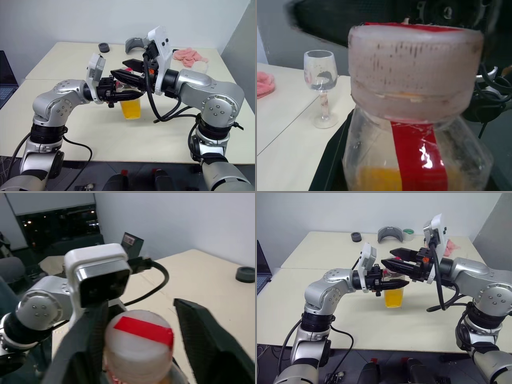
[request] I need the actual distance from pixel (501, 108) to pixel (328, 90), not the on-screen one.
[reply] 13.4 in
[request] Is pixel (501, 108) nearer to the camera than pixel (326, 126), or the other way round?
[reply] pixel (501, 108)
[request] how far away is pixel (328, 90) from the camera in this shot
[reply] 13.7 in
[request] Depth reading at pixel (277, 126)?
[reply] 14.4 in
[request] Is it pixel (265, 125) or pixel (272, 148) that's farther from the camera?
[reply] pixel (265, 125)
